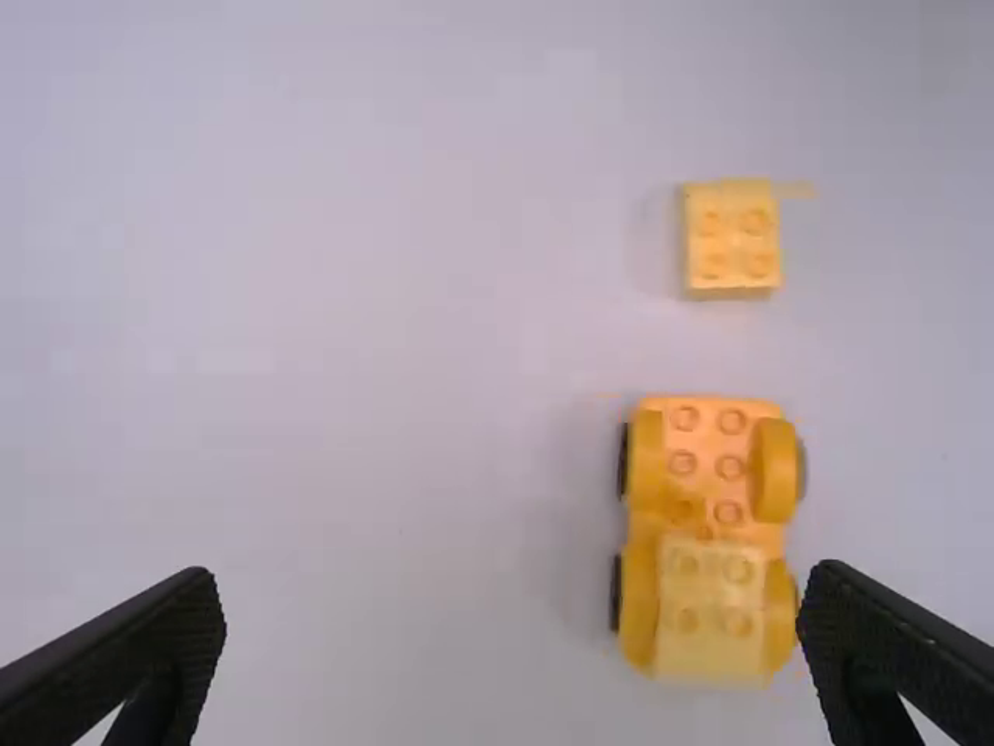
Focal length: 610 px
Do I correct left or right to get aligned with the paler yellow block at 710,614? right
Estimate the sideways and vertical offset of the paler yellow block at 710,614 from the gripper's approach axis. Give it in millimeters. right: 62; down: 75
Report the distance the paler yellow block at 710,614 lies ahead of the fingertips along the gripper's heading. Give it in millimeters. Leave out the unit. 66
